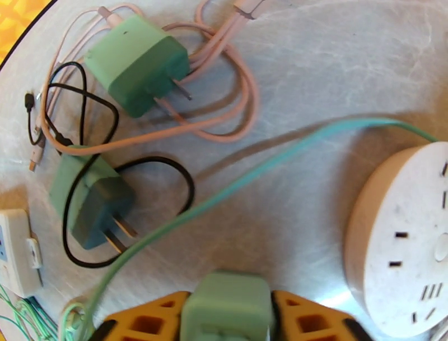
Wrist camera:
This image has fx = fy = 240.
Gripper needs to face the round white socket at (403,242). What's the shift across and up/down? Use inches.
2.8 in to the right, then 1.1 in up
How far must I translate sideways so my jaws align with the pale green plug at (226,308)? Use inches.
0.1 in to the left
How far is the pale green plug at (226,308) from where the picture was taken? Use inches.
2.1 in
